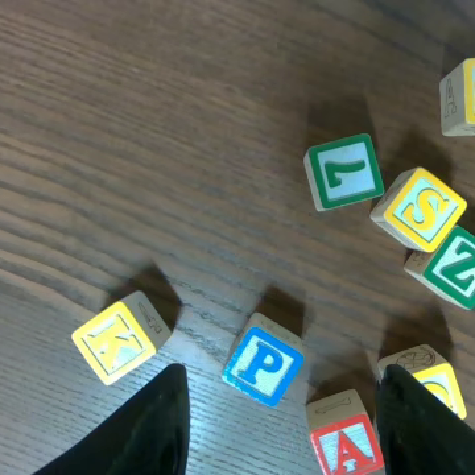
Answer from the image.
Prompt: From the wrist camera view, is the yellow block at (111, 341) on the gripper's left side?
a: No b: Yes
Response: b

Prompt: What's the along-axis gap between the gripper tips and the blue-lettered cube at (267, 351)?
a: 0.16 metres b: 0.09 metres
Response: b

Prompt: How much further along its pointing direction must the tool tip go to reach the level of the yellow block at (111, 341)?
a: 0.17 metres b: 0.09 metres
Response: b

Prompt: For this frame, decide whether the end effector is aligned with the blue-lettered cube at (267, 351) to within 0.041 metres.
a: No b: Yes
Response: a

